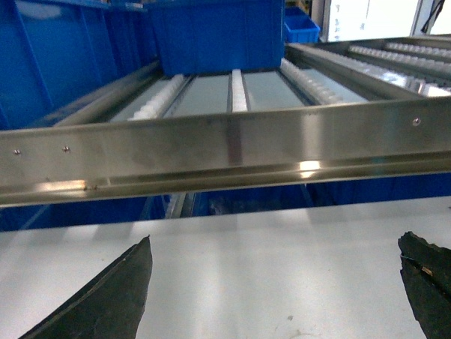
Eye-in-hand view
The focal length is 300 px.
Question: How far the fingers are from the steel shelf rail at (94, 164) in cm? Reply in plain English.
Answer: Distance is 31.5 cm.

